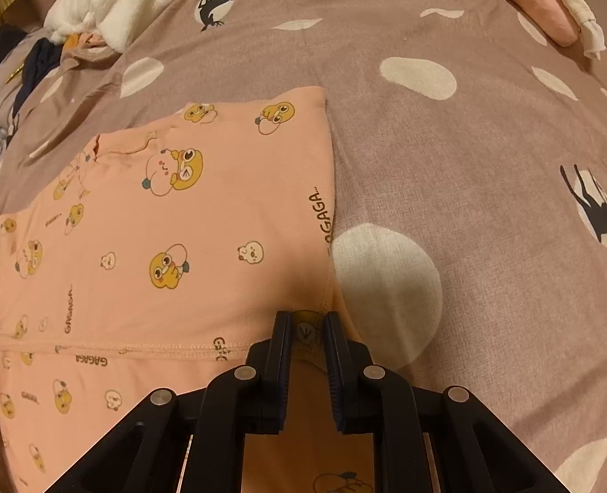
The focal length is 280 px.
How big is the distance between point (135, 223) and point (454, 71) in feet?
0.909

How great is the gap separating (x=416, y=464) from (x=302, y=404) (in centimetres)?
6.7

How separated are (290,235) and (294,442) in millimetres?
95

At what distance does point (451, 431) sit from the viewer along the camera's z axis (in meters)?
0.052

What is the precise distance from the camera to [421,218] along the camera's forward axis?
5.16 inches

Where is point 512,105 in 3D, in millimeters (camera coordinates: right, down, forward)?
(172, -118, 158)

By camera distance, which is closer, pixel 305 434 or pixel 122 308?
pixel 305 434

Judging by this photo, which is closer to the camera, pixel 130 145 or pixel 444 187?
pixel 444 187

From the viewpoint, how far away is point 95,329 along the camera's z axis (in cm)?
12.6

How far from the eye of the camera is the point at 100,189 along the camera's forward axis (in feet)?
0.567

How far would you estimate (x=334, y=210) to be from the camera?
0.459 feet

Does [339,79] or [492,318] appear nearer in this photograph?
[492,318]

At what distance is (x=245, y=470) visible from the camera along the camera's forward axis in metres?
0.090

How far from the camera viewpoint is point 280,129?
0.504ft

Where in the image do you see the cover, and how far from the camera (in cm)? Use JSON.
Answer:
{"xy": [486, 166], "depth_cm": 13.9}

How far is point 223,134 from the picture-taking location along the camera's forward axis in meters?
0.169

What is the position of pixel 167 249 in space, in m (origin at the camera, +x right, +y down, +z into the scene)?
(-0.075, 0.002, 0.140)

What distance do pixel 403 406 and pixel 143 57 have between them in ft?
1.456
